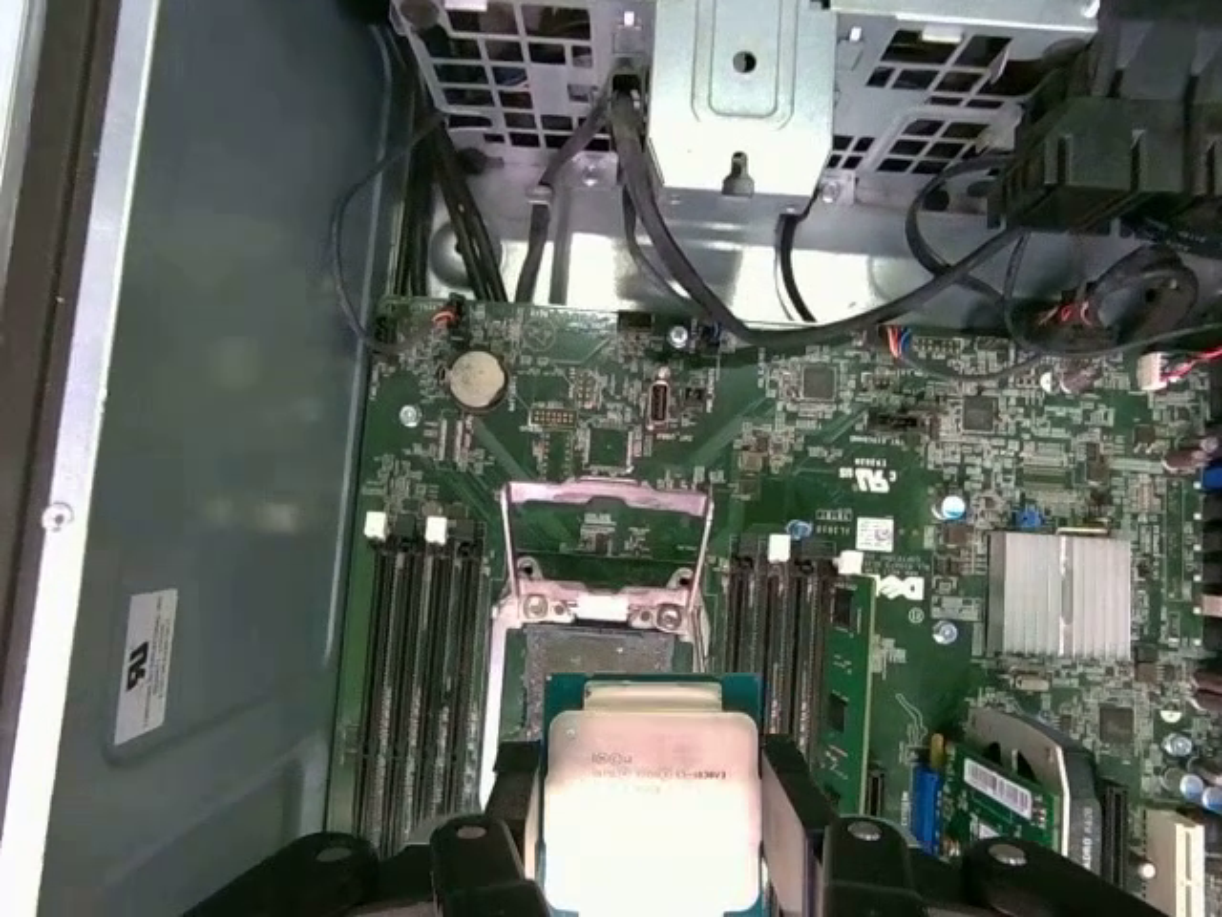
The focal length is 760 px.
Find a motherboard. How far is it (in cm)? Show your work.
Position in the image: (948, 568)
Opposite edges: (347, 570), (1202, 632)
Apparent span = √((1202 − 347)² + (632 − 570)²) = 857 px
Physical span ≈ 30.2 cm
Depth = focal length × physical span / apparent span = 760 × 30.2 / 857 = 26.8 cm
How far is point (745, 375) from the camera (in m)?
0.274
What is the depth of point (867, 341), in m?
0.275
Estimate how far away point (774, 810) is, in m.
0.136
